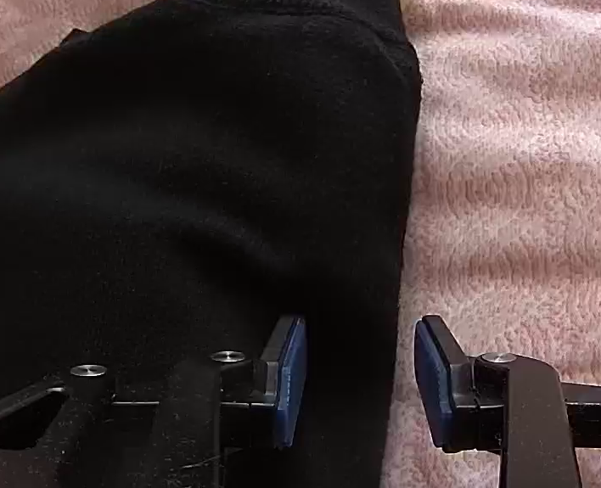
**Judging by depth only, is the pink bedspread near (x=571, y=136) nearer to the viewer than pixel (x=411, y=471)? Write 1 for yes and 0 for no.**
0

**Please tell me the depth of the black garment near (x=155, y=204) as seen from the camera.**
about 6 in

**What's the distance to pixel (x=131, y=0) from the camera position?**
about 11 in

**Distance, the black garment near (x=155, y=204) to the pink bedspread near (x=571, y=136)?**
about 5 in

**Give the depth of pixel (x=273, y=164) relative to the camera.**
about 6 in

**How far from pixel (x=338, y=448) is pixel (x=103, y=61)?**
about 5 in

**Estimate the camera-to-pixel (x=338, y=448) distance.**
about 6 in

